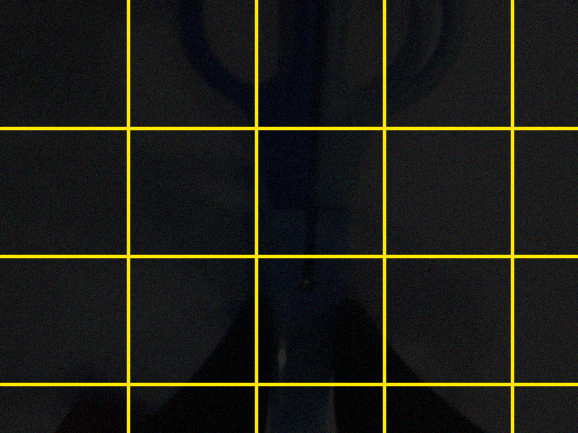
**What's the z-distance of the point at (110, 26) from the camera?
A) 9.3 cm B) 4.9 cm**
A

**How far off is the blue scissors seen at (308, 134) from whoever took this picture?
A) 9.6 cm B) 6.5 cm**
A

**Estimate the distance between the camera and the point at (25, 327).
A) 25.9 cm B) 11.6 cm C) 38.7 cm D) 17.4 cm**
B

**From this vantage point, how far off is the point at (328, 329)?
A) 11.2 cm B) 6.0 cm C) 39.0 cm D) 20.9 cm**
A

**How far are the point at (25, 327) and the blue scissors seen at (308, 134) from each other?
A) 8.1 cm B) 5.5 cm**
A

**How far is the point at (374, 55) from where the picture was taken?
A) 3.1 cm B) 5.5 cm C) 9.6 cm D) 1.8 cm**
C

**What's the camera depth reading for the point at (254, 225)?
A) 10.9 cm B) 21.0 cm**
A

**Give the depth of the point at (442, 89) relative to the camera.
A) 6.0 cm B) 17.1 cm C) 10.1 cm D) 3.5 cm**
C

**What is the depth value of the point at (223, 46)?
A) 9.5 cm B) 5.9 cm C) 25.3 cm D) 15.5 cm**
A

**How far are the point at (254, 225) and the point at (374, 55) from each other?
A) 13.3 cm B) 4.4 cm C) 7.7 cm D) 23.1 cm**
B

